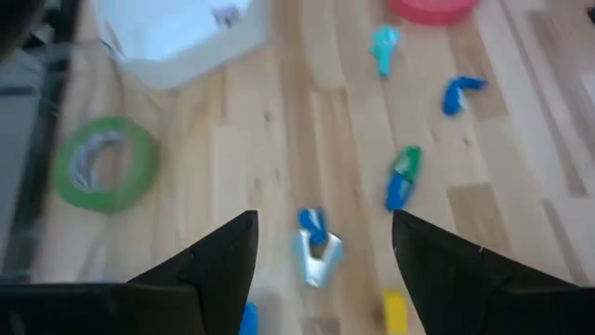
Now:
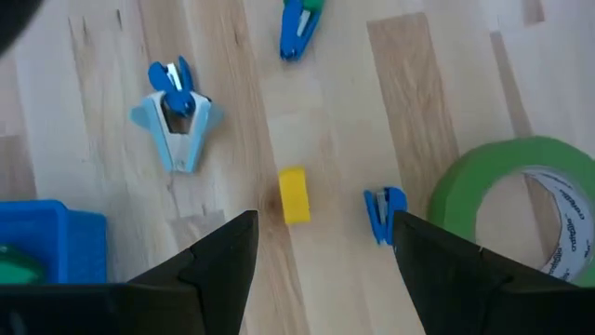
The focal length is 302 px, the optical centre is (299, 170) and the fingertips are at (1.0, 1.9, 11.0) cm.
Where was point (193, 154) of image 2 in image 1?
[325, 275]
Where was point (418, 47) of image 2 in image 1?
[487, 208]
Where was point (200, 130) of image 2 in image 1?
[331, 259]
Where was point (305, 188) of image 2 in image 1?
[405, 308]
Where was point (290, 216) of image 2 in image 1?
[393, 329]
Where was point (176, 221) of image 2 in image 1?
[305, 322]
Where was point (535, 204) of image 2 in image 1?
out of view
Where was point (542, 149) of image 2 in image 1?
out of view
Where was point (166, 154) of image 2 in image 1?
[304, 271]
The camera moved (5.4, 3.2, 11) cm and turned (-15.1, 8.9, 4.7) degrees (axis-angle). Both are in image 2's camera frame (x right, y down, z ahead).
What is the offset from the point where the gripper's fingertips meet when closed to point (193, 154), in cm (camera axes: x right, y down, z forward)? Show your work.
In image 1: (325, 275)
Lens distortion: small
Corrected for the turn = (325, 275) rotated by (15.1, -8.9, -4.7) degrees = (283, 191)
Shift in x = 283 - 193 = 90 px
Pixels from centre = 283 - 299 = -16 px
Depth = (focal length * move right - pixels from centre * move ahead) / shift = (302 * 5.4 - (-16) * 11) / 90 = (1630.8 - (-176)) / 90 = 1806.8 / 90 = 20.1 cm
Right of the camera = (x - centre x) * depth / focal length = (193 - 299) * 20.1 / 302 = -7.1 cm
Down from the camera = (y - centre y) * depth / focal length = (154 - 170) * 20.1 / 302 = -1.1 cm
From the fingertips = (right, down, depth) - fingertips = (-7.1, -1.1, 20.1) - (1.0, 1.9, 11.0) = (-8.1, -3.0, 9.1) cm
Between the fingers? no
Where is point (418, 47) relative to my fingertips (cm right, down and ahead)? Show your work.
In image 1: (487, 208)
Lens distortion: small
Corrected for the turn = (487, 208) rotated by (15.1, -8.9, -4.7) degrees = (427, 115)
Shift in y = 115 - 47 = 68 px
Pixels from centre = 115 - 170 = -55 px
Depth = (focal length * move down - pixels from centre * move ahead) / shift = (302 * 3.2 - (-55) * 11) / 68 = (966.4 - (-605)) / 68 = 1571.4 / 68 = 23.1 cm
Right of the camera = (x - centre x) * depth / focal length = (418 - 299) * 23.1 / 302 = 9.1 cm
Down from the camera = (y - centre y) * depth / focal length = (47 - 170) * 23.1 / 302 = -9.4 cm
From the fingertips = (right, down, depth) - fingertips = (9.1, -9.4, 23.1) - (1.0, 1.9, 11.0) = (8.1, -11.3, 12.1) cm
Between the fingers? no
